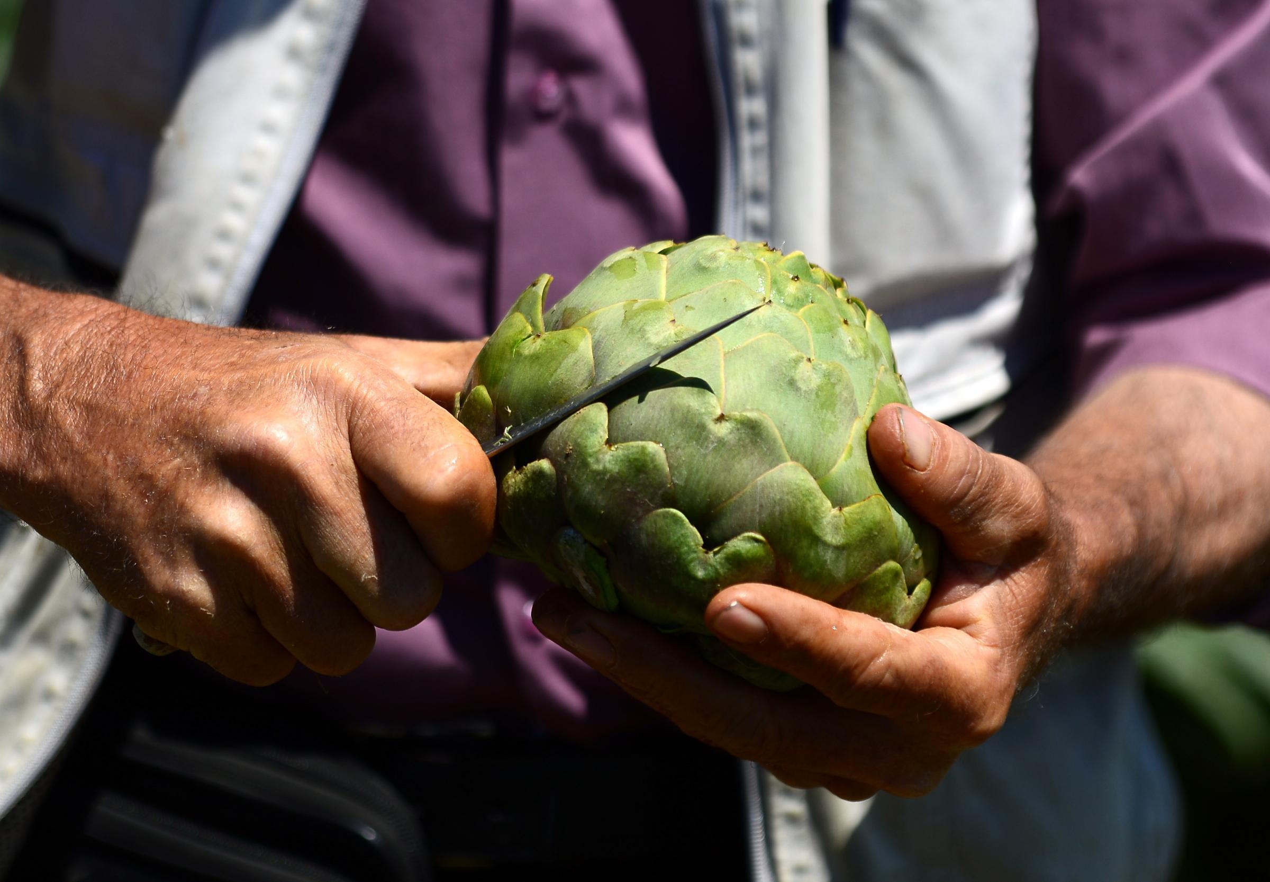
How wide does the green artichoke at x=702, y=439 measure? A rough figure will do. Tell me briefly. Roughly 12 cm.
